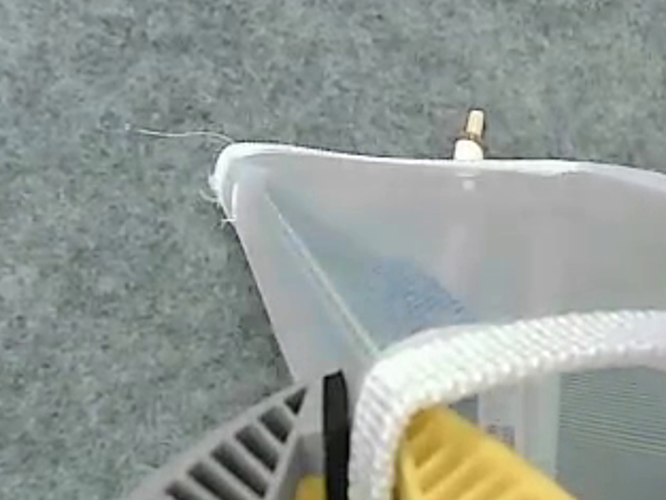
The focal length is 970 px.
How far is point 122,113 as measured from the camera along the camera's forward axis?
28.8 centimetres

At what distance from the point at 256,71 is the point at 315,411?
0.620 ft

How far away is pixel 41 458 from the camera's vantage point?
0.855 ft

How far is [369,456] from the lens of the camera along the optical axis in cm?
12.3

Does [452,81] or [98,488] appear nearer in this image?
[98,488]

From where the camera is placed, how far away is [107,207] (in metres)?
0.281

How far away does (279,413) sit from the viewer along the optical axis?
0.418ft

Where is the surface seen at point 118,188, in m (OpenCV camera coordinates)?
(-0.062, -0.018, 0.283)

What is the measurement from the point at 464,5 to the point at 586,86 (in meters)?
0.050

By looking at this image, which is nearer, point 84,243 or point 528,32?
point 84,243

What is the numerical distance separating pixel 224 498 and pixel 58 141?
0.193 meters

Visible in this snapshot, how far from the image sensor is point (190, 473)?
0.113 m

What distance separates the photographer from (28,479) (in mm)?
258

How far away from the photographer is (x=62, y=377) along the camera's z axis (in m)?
0.267

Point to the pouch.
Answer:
(628, 258)

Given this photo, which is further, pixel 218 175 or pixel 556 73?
pixel 556 73

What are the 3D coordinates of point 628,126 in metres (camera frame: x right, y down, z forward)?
(0.102, -0.043, 0.329)

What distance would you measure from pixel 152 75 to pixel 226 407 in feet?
0.331
